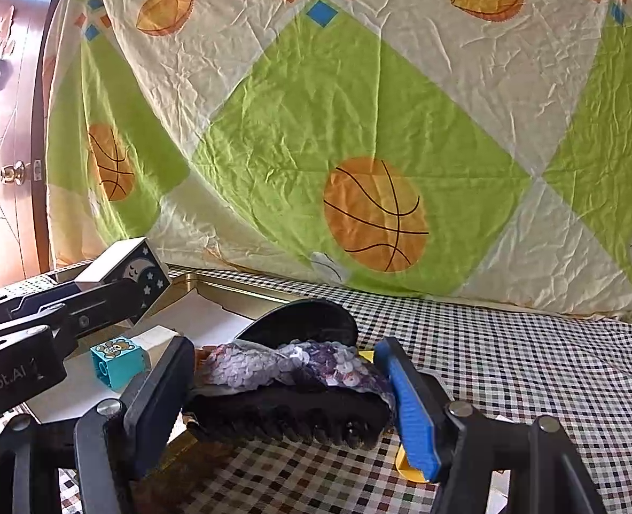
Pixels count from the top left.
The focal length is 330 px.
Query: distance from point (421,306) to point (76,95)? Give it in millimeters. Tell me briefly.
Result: As the crow flies, point (421,306) to point (76,95) is 826 millimetres.
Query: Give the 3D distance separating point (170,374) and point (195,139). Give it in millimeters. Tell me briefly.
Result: Measured in 3D, the distance from point (170,374) to point (195,139) is 492 millimetres.
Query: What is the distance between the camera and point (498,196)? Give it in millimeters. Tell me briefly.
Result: Relative to the camera, point (498,196) sits at a depth of 407 millimetres.
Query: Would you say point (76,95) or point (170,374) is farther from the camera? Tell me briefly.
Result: Of point (76,95) and point (170,374), the one sitting further away is point (76,95).
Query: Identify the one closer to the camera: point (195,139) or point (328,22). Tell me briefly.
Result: Comparing how far point (195,139) and point (328,22) are from the camera, the nearer is point (328,22).
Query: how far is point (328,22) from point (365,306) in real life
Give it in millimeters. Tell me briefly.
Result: distance from point (365,306) to point (328,22) is roughly 427 millimetres
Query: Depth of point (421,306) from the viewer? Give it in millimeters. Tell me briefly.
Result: Relative to the camera, point (421,306) sits at a depth of 471 millimetres.
